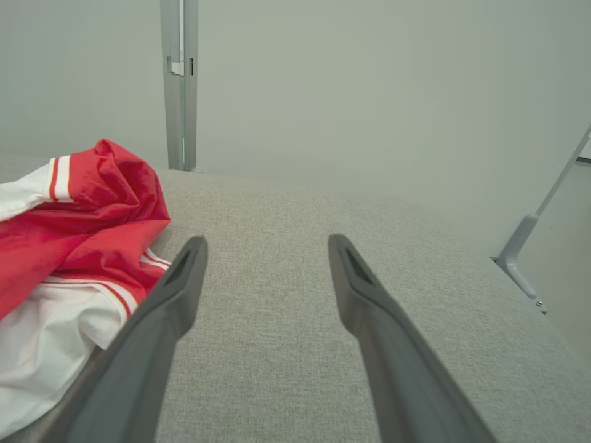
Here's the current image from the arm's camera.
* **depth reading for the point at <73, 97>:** 65.7 cm
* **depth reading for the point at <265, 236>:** 33.8 cm
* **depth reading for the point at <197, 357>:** 20.3 cm
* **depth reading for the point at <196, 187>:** 41.7 cm
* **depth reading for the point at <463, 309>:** 31.0 cm
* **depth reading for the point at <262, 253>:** 31.1 cm
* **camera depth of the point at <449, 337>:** 27.3 cm
